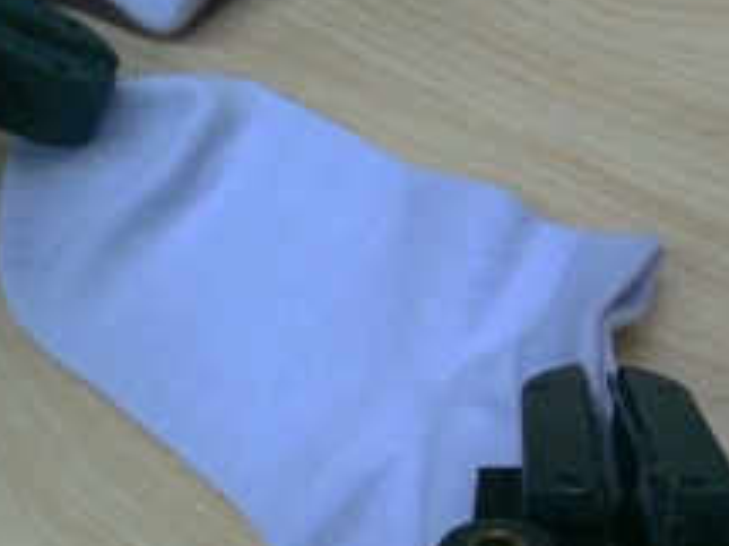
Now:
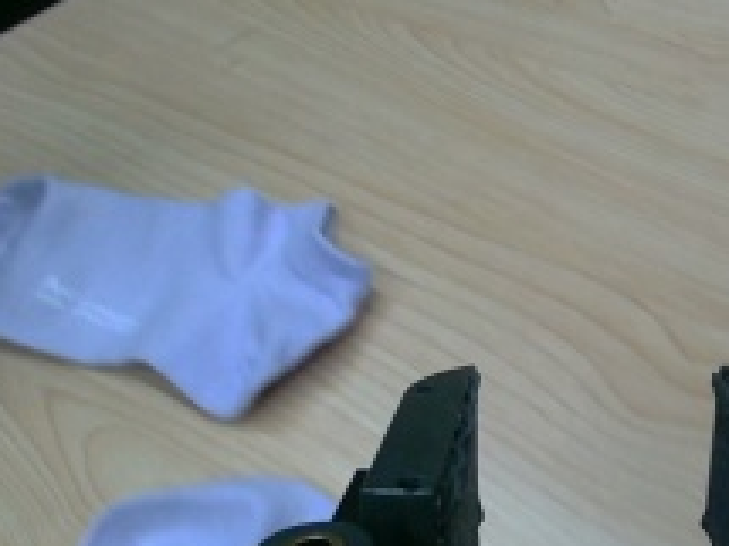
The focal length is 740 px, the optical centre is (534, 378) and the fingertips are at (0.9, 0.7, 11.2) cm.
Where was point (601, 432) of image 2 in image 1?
[579, 20]
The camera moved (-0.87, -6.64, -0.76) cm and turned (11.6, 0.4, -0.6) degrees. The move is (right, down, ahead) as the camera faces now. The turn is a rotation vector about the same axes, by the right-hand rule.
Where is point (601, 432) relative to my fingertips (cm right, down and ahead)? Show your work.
In image 1: (579, 20)
Lens distortion: small
With the camera's turn undone = (579, 20) rotated by (-11.6, -0.4, 0.6) degrees = (574, 191)
Parallax in y = 191 - 432 = -241 px
Pixels from centre = 191 - 378 = -187 px
Depth = (focal length * move down - pixels from centre * move ahead) / parallax = (740 * (-6.64) - (-187) * (-0.76)) / (-241) = (-4913.6 - 142.12) / (-241) = -5055.72 / (-241) = 21.0 cm
Right of the camera = (x - centre x) * depth / focal length = (601 - 534) * 21.0 / 740 = 1.9 cm
Down from the camera = (y - centre y) * depth / focal length = (432 - 378) * 21.0 / 740 = 1.5 cm
Offset = (right, down, depth) - fingertips = (1.9, 1.5, 21.0) - (0.9, 0.7, 11.2) = (1.0, 0.8, 9.8) cm
If I closed now, would that point be between the fingertips? no
